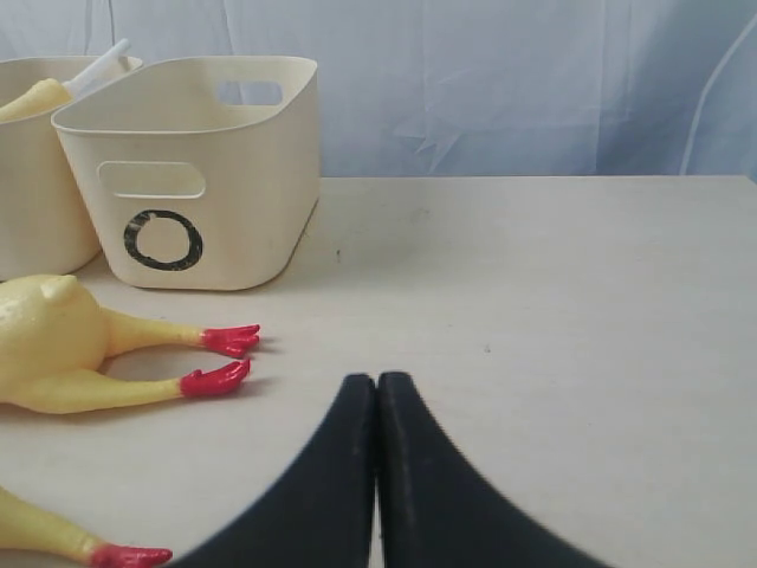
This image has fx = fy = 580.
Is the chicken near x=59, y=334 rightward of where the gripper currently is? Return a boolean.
False
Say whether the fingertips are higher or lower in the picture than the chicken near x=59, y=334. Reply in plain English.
In the picture, the fingertips appear lower than the chicken near x=59, y=334.
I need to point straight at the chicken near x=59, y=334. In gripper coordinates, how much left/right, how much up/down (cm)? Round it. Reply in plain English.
To line the gripper up with the chicken near x=59, y=334 in its own frame, it should move 19 cm to the left and 10 cm down.
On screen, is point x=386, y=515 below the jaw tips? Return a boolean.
True.
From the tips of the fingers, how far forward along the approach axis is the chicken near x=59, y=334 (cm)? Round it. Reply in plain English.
Depth-wise, along the approach, the chicken near x=59, y=334 lies in front of the fingers by 23 cm.
